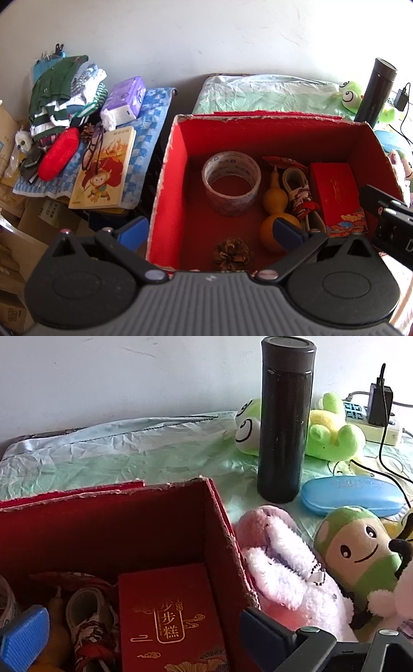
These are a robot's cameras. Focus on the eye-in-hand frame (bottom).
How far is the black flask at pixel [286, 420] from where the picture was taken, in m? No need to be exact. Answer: About 0.40 meters
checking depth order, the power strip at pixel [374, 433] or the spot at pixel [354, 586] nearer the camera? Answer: The spot at pixel [354, 586]
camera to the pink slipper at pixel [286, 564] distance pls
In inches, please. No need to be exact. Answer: About 10 inches
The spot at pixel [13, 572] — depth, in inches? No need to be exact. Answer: About 12 inches
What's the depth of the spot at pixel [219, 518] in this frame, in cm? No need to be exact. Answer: About 25 centimeters
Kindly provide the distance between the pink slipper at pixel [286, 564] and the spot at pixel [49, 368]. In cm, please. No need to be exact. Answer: About 53 centimeters
